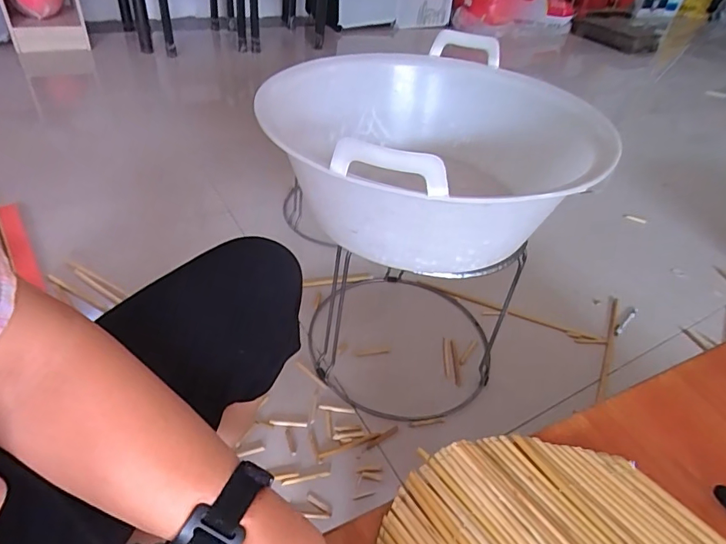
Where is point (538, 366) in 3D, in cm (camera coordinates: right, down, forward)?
(34.9, 18.9, 92.9)

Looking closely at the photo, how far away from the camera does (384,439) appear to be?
2.508 ft

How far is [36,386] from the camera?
260 mm

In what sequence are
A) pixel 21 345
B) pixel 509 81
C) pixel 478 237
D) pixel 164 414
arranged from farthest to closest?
pixel 509 81, pixel 478 237, pixel 164 414, pixel 21 345

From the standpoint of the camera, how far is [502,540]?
0.430 metres

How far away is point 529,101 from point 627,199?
0.858m

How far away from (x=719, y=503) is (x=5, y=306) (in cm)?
65.4

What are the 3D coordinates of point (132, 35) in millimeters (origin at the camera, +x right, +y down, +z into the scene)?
(-1103, -1132, 2239)

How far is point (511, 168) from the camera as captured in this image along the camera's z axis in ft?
2.785

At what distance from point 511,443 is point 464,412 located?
318 mm

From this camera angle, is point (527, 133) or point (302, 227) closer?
point (527, 133)

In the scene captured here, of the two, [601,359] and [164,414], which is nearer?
[164,414]

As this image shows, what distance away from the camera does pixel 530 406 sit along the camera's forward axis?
2.806ft

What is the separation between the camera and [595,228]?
143.9 centimetres

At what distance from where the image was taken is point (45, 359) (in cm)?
26.1

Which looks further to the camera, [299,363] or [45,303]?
[299,363]

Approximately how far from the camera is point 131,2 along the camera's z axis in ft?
7.213

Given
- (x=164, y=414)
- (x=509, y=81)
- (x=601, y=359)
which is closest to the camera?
(x=164, y=414)

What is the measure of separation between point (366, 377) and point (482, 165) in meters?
0.448

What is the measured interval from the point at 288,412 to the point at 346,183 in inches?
17.85

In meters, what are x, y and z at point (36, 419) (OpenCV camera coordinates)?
(-0.183, 0.083, 0.263)

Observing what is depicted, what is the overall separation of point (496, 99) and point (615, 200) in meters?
0.853

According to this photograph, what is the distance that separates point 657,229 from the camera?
1.416 meters
